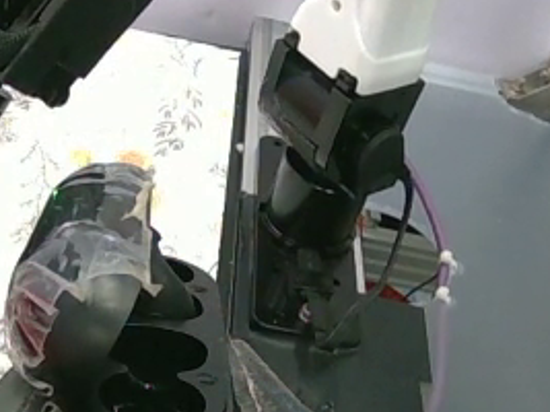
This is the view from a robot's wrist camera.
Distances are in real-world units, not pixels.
distance from the spot at pixel (281, 180) to the spot at pixel (336, 38) = 11.8 cm.
the spot at pixel (415, 159)–the spot at pixel (340, 219) distance = 17.7 cm.
the spot at pixel (487, 252) distance from lens = 62.2 cm.
range to the spot at pixel (415, 159) = 69.1 cm.
